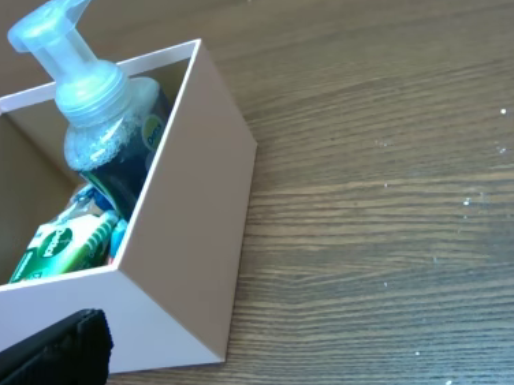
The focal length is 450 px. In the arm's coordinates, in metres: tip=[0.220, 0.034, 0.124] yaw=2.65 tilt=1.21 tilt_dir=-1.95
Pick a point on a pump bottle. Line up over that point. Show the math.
Pump bottle: pixel (93, 103)
Going straight down, the gripper lands: below the image
Gap right in the image ~ -0.138 m
Gap up in the image ~ 0.161 m
Image right, in the arm's axes = (cos(yaw), sin(yaw)) = (cos(2.65), sin(2.65)) = (-0.882, 0.472)
Image up, in the arm's axes = (-sin(yaw), cos(yaw)) = (-0.472, -0.882)
Move = gap right * image right + gap up * image up = -0.138 * (-0.882, 0.472) + 0.161 * (-0.472, -0.882) = (0.046, -0.207) m
Target = tip + move = (0.220, 0.034) + (0.046, -0.207) = (0.266, -0.173) m
Distance to move = sqrt(0.046**2 + (-0.207)**2) = 0.212 m
Lined up before the move (within 0.02 m)? 0.212 >= 0.02, so no
